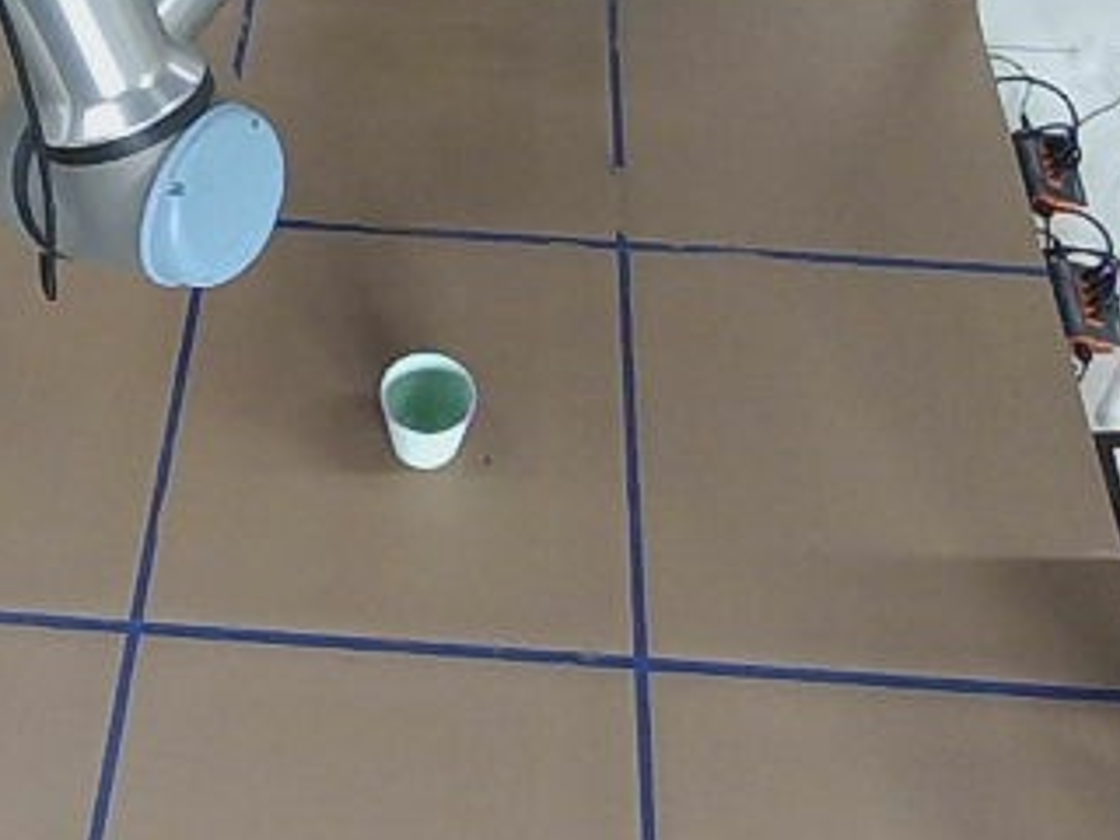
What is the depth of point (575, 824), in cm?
94.0
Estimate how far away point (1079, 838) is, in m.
0.93
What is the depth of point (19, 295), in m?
1.20
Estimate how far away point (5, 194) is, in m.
0.86
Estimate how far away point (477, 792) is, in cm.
95.3
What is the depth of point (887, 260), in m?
1.23
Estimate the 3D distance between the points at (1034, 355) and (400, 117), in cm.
63.6
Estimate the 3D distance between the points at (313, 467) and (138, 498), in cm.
14.9
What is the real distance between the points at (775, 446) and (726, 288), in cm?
16.7
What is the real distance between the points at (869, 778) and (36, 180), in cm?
73.9
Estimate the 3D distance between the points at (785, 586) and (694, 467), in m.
0.12
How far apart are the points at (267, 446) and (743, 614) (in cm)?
41.5
